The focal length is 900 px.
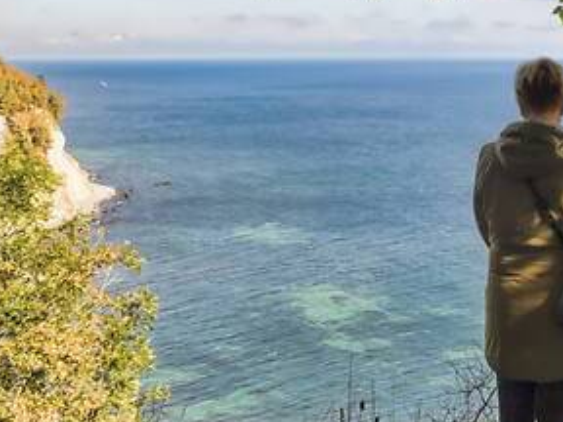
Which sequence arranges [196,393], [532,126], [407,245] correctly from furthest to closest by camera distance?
[407,245], [196,393], [532,126]

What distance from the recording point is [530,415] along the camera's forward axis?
4257 millimetres

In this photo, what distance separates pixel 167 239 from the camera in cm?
5738

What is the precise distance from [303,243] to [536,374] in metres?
51.5

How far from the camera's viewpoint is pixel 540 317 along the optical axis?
399 centimetres

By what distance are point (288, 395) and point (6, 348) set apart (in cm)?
1249

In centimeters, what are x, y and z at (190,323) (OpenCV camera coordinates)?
(-375, 482, 4091)

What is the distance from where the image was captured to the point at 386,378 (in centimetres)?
3230

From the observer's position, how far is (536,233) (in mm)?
3978

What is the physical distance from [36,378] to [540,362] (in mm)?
18741

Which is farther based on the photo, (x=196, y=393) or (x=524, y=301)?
(x=196, y=393)

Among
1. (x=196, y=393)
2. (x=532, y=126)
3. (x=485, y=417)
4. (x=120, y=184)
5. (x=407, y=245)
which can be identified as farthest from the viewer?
(x=120, y=184)

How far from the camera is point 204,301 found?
43.9 m

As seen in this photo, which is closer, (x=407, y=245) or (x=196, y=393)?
(x=196, y=393)

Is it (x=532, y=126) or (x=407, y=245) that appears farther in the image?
(x=407, y=245)

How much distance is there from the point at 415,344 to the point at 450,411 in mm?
25692

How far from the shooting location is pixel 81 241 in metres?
23.6

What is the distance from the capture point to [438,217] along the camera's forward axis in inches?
2407

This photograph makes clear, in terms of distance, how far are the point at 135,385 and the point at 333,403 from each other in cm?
910

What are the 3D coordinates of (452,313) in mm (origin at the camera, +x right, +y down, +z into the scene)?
(7516, 4484, 39029)

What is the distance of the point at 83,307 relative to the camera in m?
23.2

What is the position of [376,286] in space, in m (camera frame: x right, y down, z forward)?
(4.80, 3.71, 44.87)

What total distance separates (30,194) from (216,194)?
170ft
